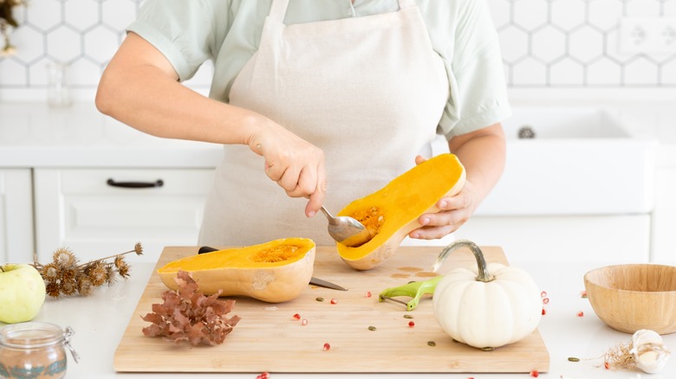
Along the viewing direction, how far away is the kitchen knife at (x=312, y=279)? (Unit: meters) Just the number.
Answer:
1.86
The glass jar at (x=58, y=85) and the wooden cutting board at (x=332, y=326): which of them is farther from the lens?
Answer:
glass jar
Report the point-to-point distance between the wooden cutting board at (x=332, y=326) and the butternut squash half at (x=250, y=269). (Unit: meters) Just the number.
Answer:
0.14
For the log: distance between the glass jar at (x=58, y=85) and the metal spoon at (x=347, y=230)? (Unit: meters) Just the number.
Answer:
1.48
Let me know the depth of the spot at pixel (x=108, y=11). (Unit: meters) Just the number.
Answer:
3.27
